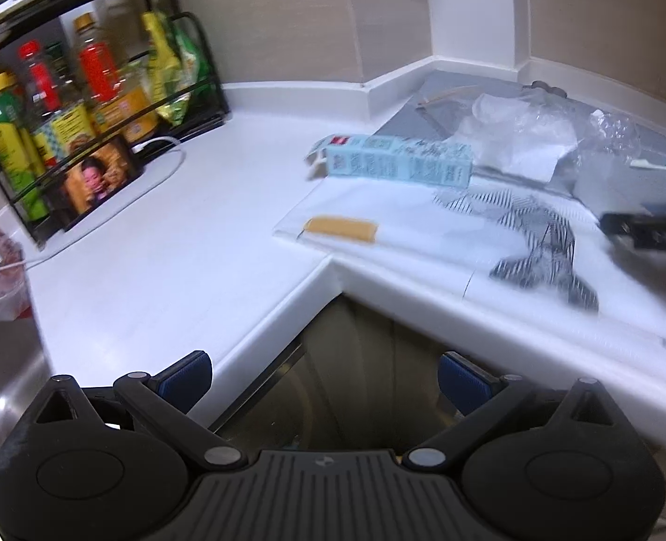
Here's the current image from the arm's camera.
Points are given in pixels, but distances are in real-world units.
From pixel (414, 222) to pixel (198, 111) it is 49.1cm.
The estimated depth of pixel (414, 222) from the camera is 26.4cm.
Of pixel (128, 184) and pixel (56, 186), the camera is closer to pixel (56, 186).
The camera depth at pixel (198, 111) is 55.8cm.
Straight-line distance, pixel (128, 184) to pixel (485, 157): 49.9cm.
